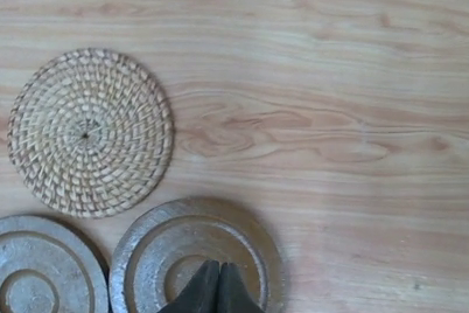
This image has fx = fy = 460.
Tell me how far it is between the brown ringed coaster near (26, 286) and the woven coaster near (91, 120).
11.7 cm
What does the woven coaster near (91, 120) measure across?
11.0 cm
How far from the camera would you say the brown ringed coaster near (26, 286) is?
29.7 cm
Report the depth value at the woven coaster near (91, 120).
29.1 cm
